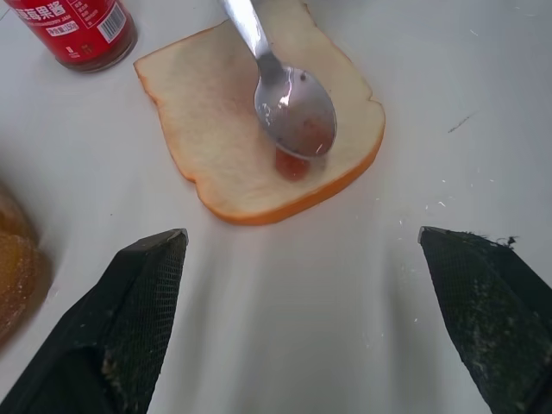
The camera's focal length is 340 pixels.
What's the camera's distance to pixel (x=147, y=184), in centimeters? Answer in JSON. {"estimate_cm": 18.6}
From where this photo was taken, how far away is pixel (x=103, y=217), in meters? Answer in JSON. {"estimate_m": 0.181}
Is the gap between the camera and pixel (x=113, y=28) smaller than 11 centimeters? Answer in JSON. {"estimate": false}
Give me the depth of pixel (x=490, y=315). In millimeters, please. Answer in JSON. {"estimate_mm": 69}
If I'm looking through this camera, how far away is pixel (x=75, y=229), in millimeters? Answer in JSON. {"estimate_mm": 181}
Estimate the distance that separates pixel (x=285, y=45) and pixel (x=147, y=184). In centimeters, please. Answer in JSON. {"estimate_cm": 10.9}
